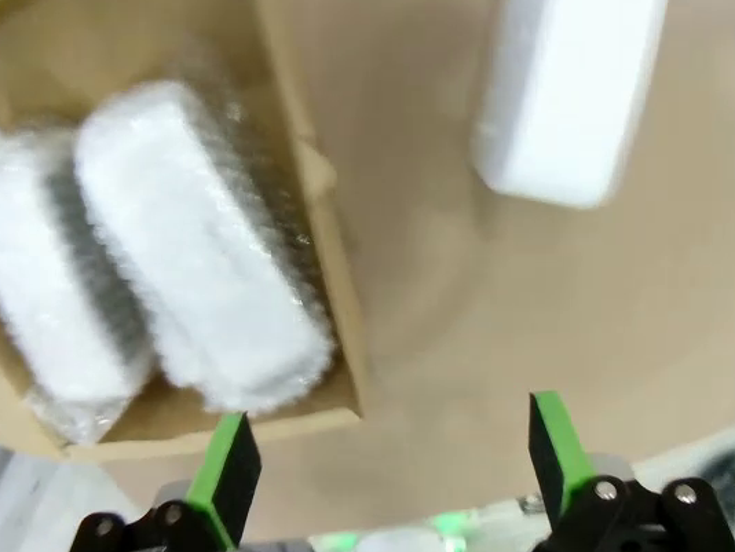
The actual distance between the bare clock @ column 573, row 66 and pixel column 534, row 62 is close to 0.015 m.
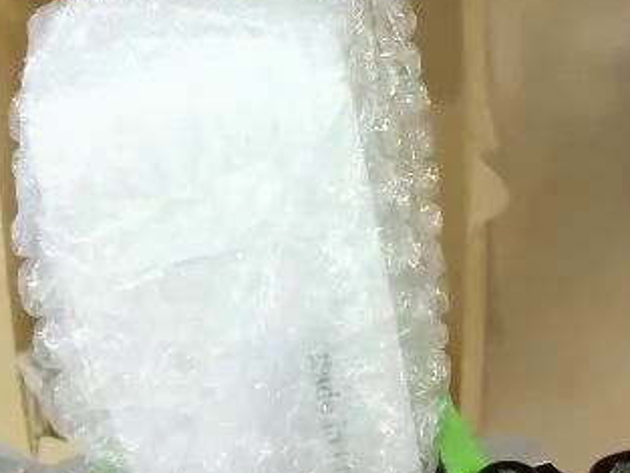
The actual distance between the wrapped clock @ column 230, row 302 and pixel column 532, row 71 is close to 0.231 m.
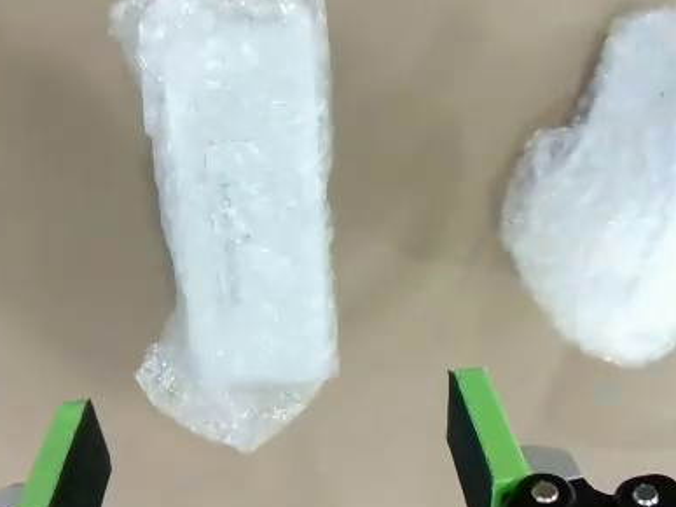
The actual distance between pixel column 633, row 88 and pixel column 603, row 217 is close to 0.060 m.
